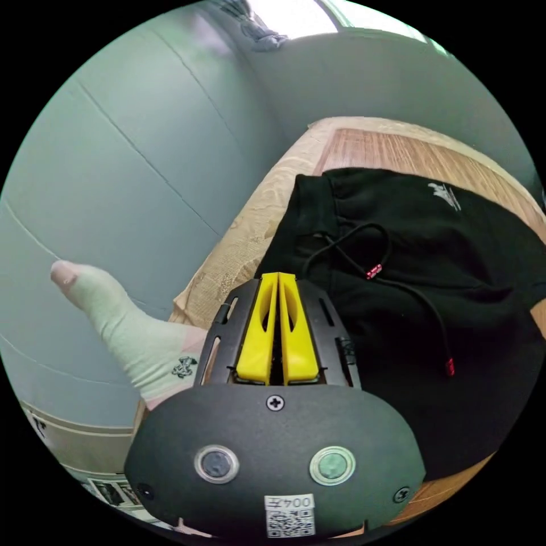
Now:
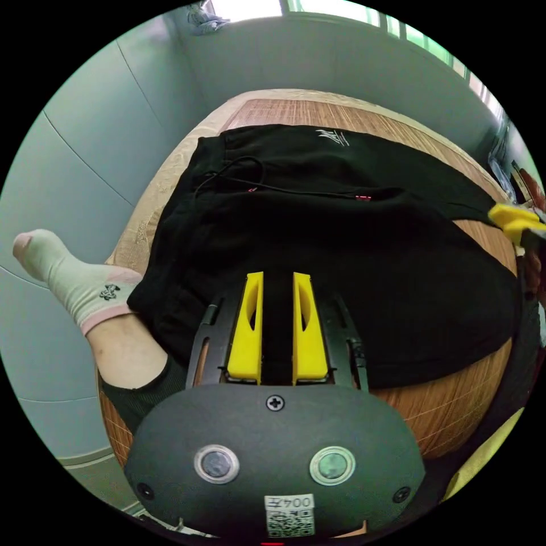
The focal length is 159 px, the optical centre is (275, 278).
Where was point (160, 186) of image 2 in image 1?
[250, 232]
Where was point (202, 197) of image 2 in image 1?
[316, 274]
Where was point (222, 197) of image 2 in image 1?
[345, 283]
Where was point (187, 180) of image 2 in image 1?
[290, 235]
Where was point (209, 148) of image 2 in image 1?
[314, 193]
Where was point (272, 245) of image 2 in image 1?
[395, 362]
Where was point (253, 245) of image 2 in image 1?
[375, 360]
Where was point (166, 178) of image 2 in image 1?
[258, 221]
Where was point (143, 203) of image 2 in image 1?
[228, 248]
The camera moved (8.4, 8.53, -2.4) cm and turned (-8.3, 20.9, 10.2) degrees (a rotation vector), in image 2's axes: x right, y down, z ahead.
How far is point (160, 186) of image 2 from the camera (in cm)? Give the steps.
In image 1: (250, 232)
Lens distortion: too large to triangulate
Depth by eye ≈ 23.7 cm
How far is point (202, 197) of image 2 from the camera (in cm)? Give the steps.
In image 1: (316, 274)
Lens distortion: too large to triangulate
Depth by eye ≈ 20.2 cm
